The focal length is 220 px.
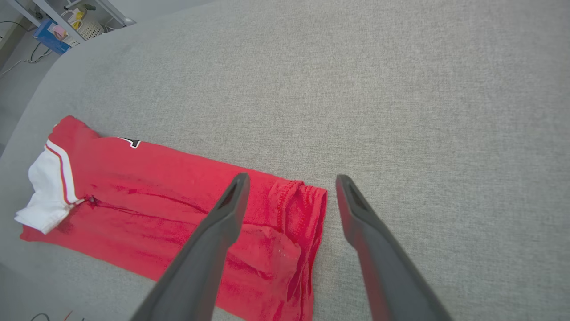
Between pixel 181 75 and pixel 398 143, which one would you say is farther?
pixel 181 75

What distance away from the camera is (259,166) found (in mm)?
214

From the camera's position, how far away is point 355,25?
23.9 centimetres

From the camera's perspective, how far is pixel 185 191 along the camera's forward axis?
0.700 feet

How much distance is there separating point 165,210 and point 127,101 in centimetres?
20.0

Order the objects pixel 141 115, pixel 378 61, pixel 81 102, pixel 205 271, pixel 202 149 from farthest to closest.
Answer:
pixel 81 102 > pixel 141 115 > pixel 202 149 > pixel 378 61 > pixel 205 271

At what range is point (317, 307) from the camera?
169 mm

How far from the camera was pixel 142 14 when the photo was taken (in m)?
0.697

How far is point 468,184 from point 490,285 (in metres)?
0.068

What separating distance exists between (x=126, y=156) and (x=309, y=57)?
0.241 meters

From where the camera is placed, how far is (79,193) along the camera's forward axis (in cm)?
26.6

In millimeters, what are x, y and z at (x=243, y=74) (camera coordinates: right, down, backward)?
(-47, -101, -260)

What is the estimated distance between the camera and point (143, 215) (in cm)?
23.6

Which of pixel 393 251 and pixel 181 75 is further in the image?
pixel 181 75

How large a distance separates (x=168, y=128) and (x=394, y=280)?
279 millimetres

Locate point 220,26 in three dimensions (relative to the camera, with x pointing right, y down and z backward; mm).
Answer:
(-91, -192, -315)

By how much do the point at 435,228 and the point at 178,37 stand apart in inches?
16.00

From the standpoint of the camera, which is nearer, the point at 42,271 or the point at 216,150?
the point at 216,150

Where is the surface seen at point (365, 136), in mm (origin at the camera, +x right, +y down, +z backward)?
(72, -20, -192)

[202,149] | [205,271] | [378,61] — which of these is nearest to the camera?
[205,271]

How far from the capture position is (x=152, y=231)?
0.227 metres

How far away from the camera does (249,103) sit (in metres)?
0.242

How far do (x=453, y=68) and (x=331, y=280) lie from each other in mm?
209
